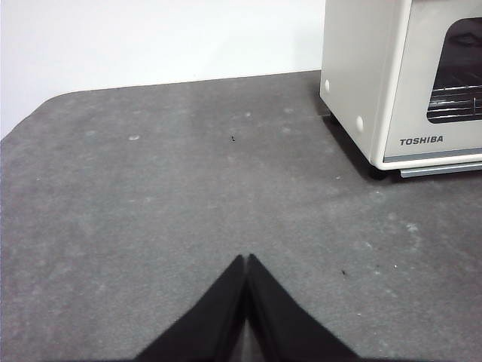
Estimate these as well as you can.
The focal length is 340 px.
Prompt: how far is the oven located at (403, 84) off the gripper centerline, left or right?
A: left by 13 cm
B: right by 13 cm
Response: B

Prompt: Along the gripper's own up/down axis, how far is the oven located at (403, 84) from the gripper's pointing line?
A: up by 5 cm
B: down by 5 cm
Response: A

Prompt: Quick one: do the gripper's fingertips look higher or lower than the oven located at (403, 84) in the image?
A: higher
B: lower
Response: B

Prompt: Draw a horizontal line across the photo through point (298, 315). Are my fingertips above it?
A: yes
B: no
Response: A

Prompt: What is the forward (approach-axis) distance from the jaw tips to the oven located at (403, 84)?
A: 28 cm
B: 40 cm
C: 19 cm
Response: C

